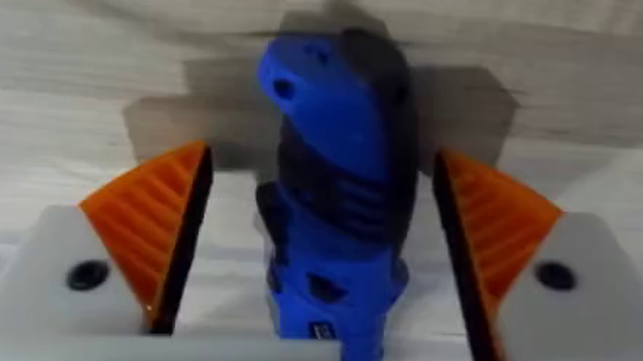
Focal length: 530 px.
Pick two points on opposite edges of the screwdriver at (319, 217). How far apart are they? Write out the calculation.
Actual size ≈ 5.2 cm
Edge pixels: (262, 217), (410, 219)
Size in pixels = √((410 - 262)² + (219 - 217)²) = 148 px
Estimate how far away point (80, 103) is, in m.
0.192
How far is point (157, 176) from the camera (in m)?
0.157
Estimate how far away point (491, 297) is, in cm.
8.7
